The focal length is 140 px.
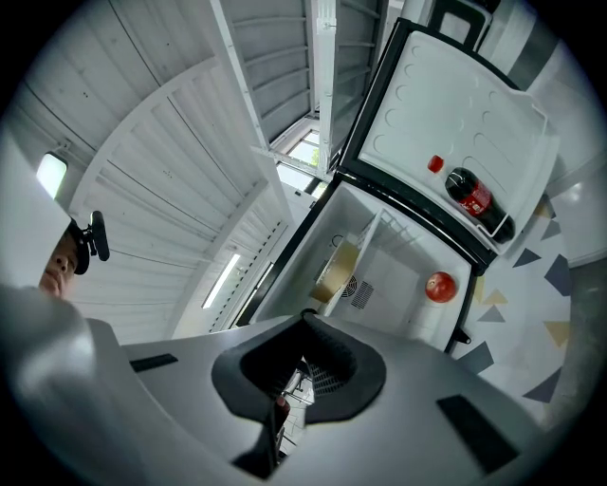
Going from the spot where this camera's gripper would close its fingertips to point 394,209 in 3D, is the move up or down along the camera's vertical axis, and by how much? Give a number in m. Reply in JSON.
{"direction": "up", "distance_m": 0.131}

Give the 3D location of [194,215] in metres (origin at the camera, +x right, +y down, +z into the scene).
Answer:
(-1.461, -0.367, 1.617)

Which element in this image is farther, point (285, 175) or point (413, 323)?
point (285, 175)

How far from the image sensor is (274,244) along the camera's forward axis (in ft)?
13.27

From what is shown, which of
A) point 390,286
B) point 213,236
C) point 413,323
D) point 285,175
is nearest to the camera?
point 413,323

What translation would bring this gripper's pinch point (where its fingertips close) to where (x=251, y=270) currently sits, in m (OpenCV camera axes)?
(-1.501, 0.703, 3.798)

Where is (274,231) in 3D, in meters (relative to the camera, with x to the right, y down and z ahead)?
(-0.876, -0.359, 4.087)

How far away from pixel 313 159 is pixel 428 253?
535.3 cm

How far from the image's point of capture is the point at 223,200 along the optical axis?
1945mm

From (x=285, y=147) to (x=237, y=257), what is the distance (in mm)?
4413

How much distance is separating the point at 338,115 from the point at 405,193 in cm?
52.9

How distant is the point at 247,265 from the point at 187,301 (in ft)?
6.12

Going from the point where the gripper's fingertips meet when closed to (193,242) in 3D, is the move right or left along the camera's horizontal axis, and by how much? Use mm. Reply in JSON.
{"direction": "left", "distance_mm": 1626}

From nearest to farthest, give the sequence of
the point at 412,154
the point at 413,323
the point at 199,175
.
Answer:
the point at 412,154
the point at 413,323
the point at 199,175

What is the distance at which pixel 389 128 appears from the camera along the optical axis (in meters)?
0.21

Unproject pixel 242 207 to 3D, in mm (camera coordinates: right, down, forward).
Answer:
(-1063, -615, 2287)

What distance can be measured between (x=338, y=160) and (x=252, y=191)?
95.13 inches

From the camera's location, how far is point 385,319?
16.00 inches

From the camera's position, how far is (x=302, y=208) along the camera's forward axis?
13.914 ft

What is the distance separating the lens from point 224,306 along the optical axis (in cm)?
353.3

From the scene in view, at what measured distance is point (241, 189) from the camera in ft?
7.06

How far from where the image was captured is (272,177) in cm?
239.8

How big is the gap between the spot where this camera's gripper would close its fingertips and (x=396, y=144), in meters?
0.32

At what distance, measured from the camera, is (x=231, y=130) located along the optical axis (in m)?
1.40

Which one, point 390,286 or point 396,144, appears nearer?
point 396,144

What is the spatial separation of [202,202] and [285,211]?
2.06 metres

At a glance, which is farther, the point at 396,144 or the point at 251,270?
the point at 251,270
